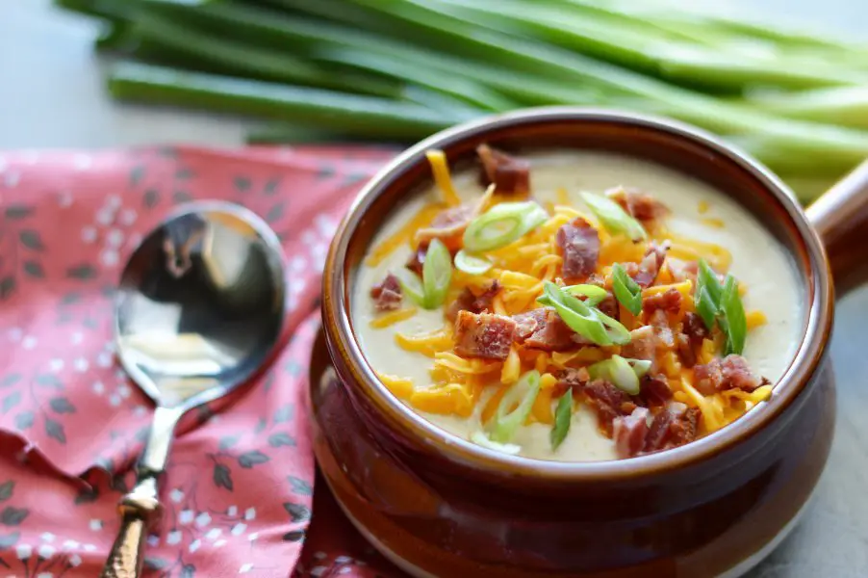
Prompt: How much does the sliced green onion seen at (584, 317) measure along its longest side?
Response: 0.9in

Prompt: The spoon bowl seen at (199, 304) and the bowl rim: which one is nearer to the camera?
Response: the bowl rim

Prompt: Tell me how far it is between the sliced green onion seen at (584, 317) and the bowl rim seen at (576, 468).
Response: 1.5in

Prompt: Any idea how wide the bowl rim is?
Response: 4.3in

